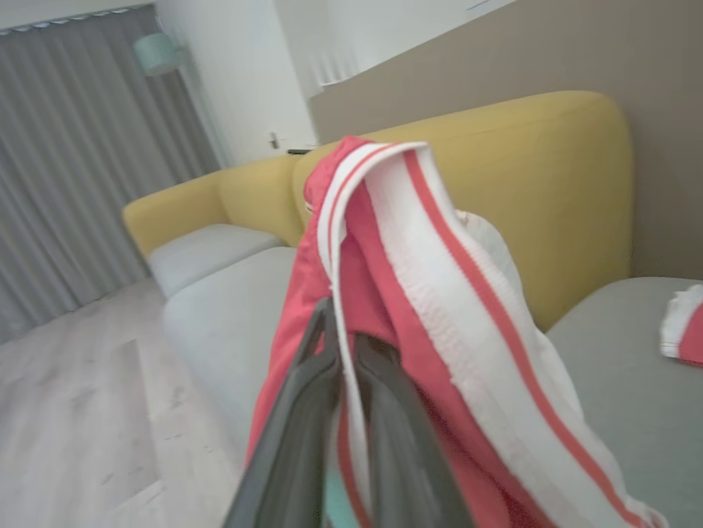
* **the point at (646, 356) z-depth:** 45 cm
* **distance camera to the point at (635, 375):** 43 cm
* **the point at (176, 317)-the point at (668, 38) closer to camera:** the point at (668, 38)
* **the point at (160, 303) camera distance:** 238 cm
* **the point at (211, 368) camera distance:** 82 cm
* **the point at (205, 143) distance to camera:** 331 cm
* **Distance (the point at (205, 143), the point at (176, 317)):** 262 cm
